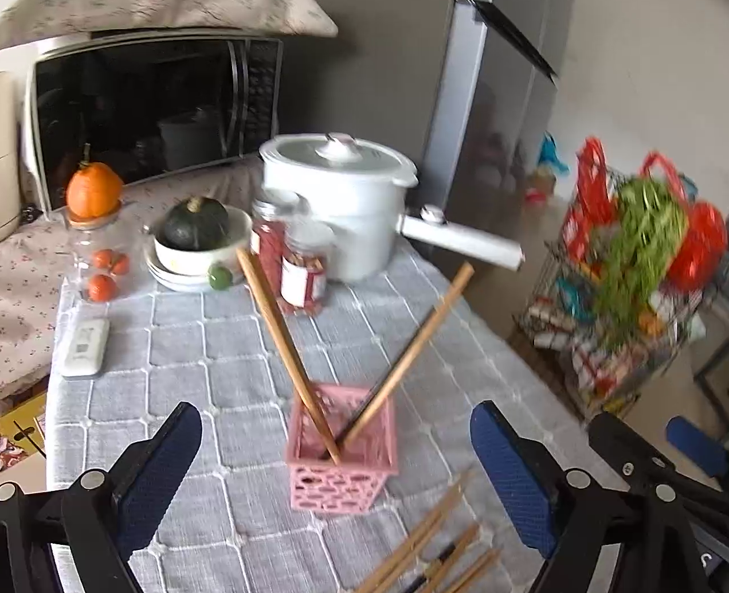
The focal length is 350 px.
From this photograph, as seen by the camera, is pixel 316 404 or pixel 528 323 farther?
pixel 528 323

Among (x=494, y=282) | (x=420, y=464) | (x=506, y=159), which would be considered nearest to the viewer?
(x=420, y=464)

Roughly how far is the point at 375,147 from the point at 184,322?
1.366 feet

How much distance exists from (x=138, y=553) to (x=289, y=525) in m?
0.14

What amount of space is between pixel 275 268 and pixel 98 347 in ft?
0.82

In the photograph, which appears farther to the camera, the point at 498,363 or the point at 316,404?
the point at 498,363

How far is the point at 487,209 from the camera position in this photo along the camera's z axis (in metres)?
0.93

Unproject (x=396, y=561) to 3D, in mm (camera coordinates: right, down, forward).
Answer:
(32, 223, 237)

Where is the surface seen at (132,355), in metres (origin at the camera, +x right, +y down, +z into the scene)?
(-0.278, 0.069, 0.354)

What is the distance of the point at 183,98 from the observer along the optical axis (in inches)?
18.10

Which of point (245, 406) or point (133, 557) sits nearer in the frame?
point (133, 557)

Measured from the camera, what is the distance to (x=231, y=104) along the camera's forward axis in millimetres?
536

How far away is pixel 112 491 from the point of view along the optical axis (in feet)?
0.19

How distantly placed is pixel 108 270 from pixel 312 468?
445 millimetres

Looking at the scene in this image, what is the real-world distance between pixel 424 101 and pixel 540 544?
70.1 centimetres

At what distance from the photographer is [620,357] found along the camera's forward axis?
49.1cm

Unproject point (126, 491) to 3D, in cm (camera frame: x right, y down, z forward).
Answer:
(-5.4, 4.5, 5.9)

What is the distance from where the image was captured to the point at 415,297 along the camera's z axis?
54.6 centimetres

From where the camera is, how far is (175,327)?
407mm

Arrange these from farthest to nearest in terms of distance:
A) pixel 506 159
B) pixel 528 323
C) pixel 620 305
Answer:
pixel 506 159 > pixel 528 323 > pixel 620 305

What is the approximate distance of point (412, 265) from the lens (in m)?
0.62

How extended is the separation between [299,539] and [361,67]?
0.81m

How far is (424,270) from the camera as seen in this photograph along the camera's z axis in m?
0.61
